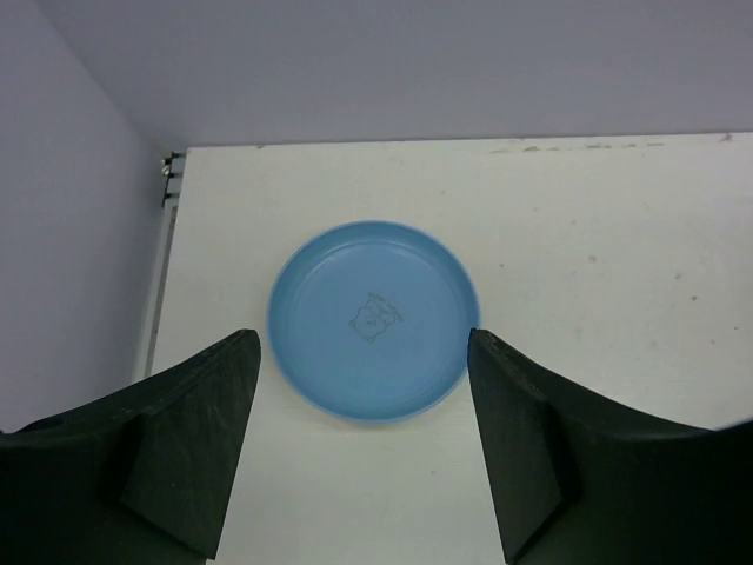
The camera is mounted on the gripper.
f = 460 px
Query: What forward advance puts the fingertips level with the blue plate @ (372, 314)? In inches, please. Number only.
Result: 7.5
